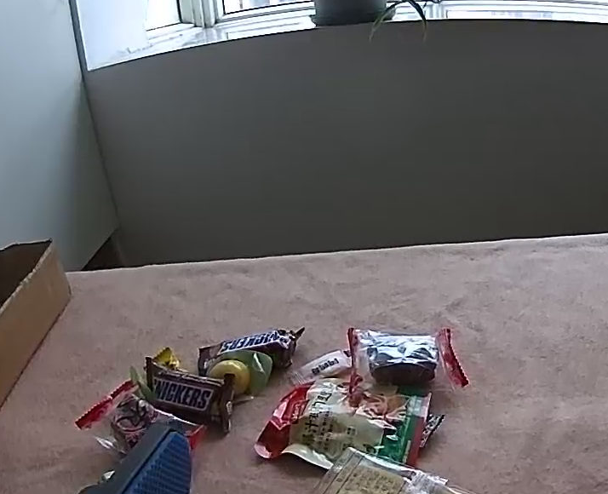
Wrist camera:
Looking through the camera, point (x=578, y=474) is about 25 centimeters away.
From the lens, point (x=120, y=442) is about 32 centimeters away.
Comparing how far point (x=88, y=59) and point (x=375, y=404) are from the camera, the nearer is point (x=375, y=404).
The image puts point (x=527, y=63) at a depth of 79 centimeters.
